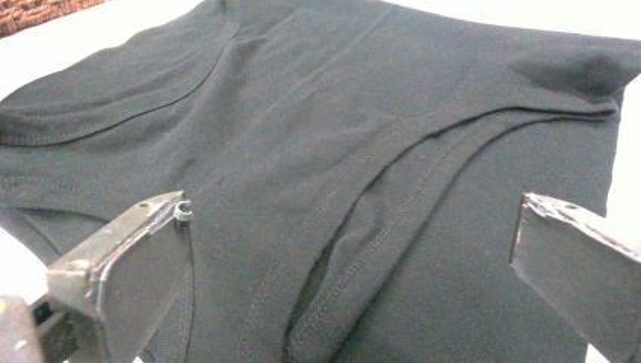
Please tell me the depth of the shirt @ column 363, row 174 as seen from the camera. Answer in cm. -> roughly 17.5 cm
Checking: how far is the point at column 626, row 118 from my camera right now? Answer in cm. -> roughly 21.4 cm
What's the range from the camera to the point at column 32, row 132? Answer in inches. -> roughly 7.8 in
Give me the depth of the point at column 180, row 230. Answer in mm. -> roughly 85 mm
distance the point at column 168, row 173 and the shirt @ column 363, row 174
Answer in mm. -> roughly 107 mm
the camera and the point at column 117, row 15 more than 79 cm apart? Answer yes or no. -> no
